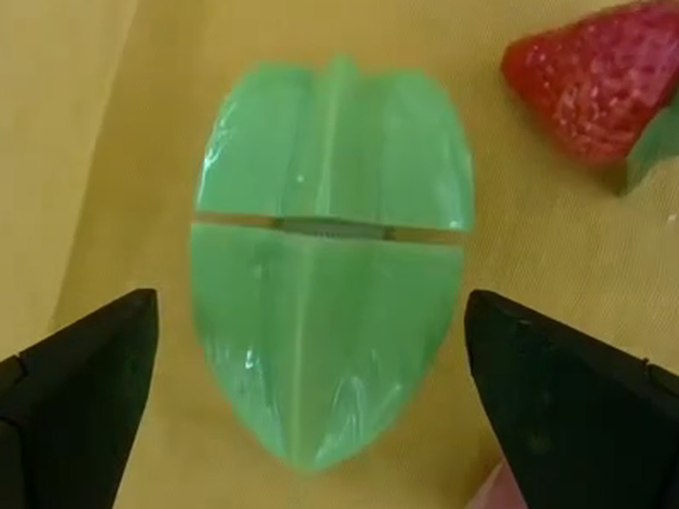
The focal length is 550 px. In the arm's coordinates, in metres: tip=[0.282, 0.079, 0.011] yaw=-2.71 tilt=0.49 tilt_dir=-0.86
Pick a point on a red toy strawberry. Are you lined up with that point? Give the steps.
Red toy strawberry: at (618, 77)
Where the gripper would land: (315, 319)
Error right in the image ≈ 0.055 m
Error up in the image ≈ 0.043 m
Image right, in the arm's axes = (cos(yaw), sin(yaw)) = (cos(-2.71), sin(-2.71)) = (-0.908, -0.418)
Image up, in the arm's axes = (-sin(yaw), cos(yaw)) = (0.418, -0.908)
Move = error right × image right + error up × image up = 0.055 × (-0.908, -0.418) + 0.043 × (0.418, -0.908) = (-0.032, -0.062) m
Goal = tip + move = (0.282, 0.079) + (-0.032, -0.062) = (0.250, 0.017) m
Distance to move = √((-0.032)² + (-0.062)²) = 0.070 m
Lined up (within 0.02 m)? 0.070 ≥ 0.02, so no
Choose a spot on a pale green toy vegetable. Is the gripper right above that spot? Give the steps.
Pale green toy vegetable: at (340, 159)
Where the gripper would land: (315, 319)
Error right in the image ≈ 0.006 m
Error up in the image ≈ 0.028 m
Image right, in the arm's axes = (cos(yaw), sin(yaw)) = (cos(-2.71), sin(-2.71)) = (-0.908, -0.418)
Image up, in the arm's axes = (-sin(yaw), cos(yaw)) = (0.418, -0.908)
Move = error right × image right + error up × image up = 0.006 × (-0.908, -0.418) + 0.028 × (0.418, -0.908) = (0.006, -0.028) m
Goal = tip + move = (0.282, 0.079) + (0.006, -0.028) = (0.288, 0.051) m
Distance to move = √(0.006² + (-0.028)²) = 0.029 m
Lined up (within 0.02 m)? 0.029 ≥ 0.02, so no
